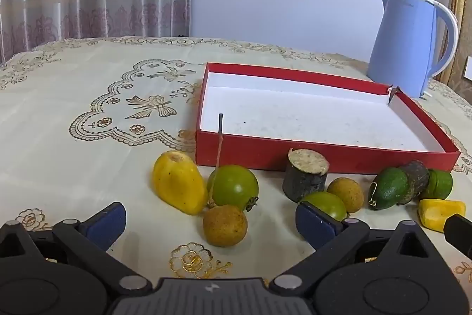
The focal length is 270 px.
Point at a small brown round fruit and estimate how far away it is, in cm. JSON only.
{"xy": [224, 224], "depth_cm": 15.0}
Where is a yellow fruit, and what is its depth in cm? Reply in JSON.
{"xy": [179, 184], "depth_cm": 17.3}
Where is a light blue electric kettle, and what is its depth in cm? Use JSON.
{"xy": [400, 61], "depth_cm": 44.2}
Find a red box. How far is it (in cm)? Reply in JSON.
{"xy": [344, 117], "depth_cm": 32.5}
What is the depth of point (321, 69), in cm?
51.9
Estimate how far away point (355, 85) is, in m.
0.372
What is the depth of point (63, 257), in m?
0.077
